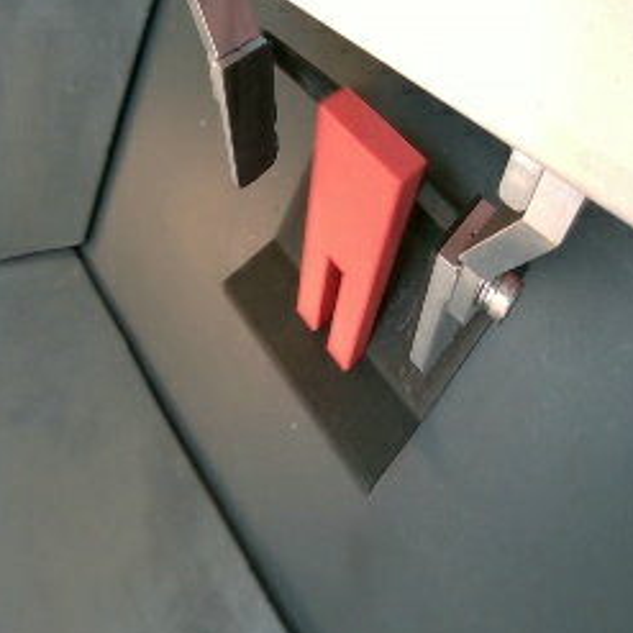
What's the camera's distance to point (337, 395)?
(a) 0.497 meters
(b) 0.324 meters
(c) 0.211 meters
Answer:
(c) 0.211 meters
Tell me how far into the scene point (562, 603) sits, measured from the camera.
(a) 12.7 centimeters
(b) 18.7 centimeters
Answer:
(b) 18.7 centimeters
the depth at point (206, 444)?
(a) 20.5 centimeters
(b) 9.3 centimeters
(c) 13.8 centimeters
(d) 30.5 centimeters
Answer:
(d) 30.5 centimeters
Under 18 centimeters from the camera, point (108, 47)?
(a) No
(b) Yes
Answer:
(a) No
